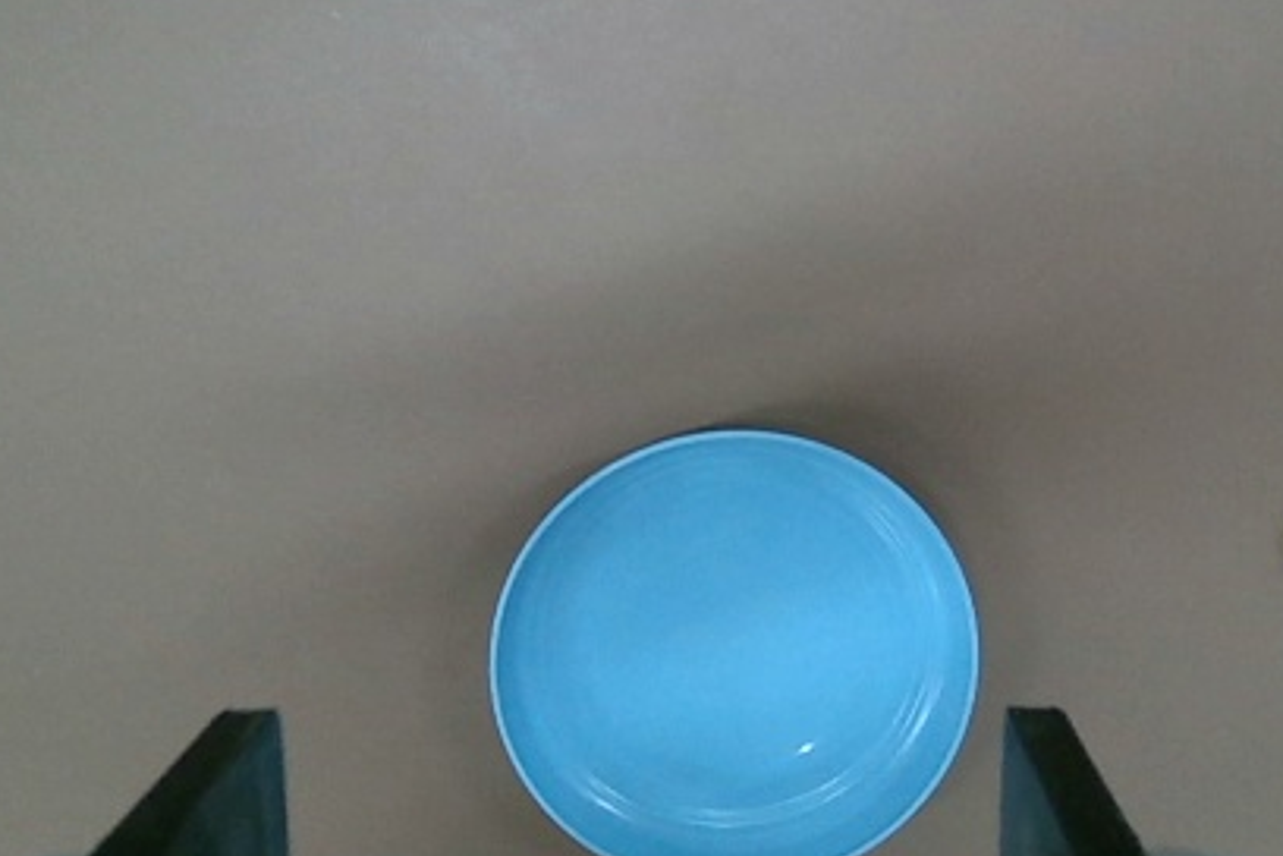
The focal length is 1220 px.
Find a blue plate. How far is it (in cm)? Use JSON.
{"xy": [737, 640], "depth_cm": 50.9}
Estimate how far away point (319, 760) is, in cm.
51.4
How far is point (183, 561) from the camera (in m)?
0.499
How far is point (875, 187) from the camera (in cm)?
49.3
